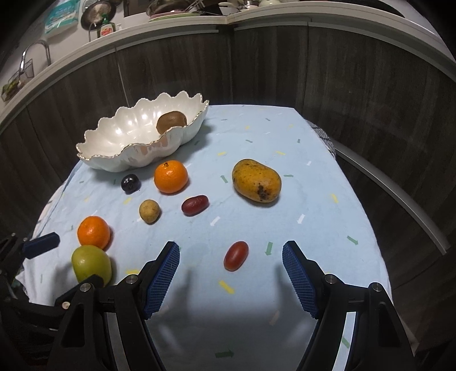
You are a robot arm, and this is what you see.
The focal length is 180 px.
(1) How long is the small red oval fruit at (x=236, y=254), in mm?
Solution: 30
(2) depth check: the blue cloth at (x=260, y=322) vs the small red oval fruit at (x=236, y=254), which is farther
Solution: small red oval fruit
